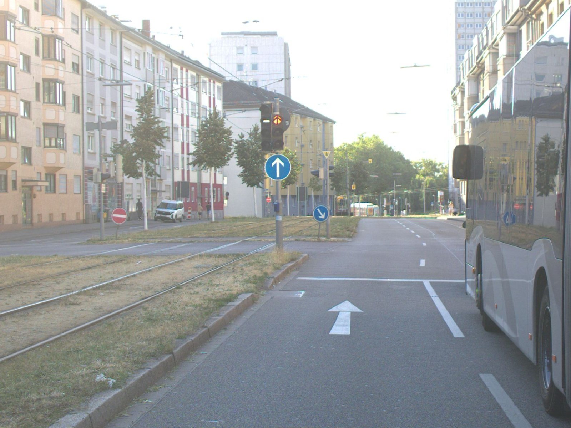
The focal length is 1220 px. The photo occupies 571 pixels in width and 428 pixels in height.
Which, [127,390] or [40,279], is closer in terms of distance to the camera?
[127,390]

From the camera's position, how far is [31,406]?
8.27m

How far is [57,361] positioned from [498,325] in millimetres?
5626

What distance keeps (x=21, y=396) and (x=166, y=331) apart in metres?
4.34

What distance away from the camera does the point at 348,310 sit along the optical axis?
56.4 feet

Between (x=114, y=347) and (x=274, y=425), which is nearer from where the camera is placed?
(x=274, y=425)

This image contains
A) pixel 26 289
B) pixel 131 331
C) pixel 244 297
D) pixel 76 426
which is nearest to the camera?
pixel 76 426

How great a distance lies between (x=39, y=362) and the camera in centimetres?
1099

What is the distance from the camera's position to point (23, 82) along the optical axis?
222ft

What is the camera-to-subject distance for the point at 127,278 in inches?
928

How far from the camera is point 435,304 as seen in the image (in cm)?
1850

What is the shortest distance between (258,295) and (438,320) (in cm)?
325

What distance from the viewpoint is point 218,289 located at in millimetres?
20364

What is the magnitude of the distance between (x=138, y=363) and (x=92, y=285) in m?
12.1

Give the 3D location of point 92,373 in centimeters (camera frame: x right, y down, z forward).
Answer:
(-153, 125, 968)

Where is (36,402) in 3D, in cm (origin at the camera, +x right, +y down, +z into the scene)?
(-170, 128, 837)

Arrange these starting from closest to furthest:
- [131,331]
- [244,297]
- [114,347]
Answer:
[114,347] < [131,331] < [244,297]

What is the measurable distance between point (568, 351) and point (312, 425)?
70.4 inches

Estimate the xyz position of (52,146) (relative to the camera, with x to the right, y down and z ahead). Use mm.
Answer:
(-14539, -4195, 76233)

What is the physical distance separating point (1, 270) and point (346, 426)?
18.8 meters

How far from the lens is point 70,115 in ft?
254

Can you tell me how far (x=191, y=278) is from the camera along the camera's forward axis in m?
23.6

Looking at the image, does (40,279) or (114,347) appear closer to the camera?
(114,347)
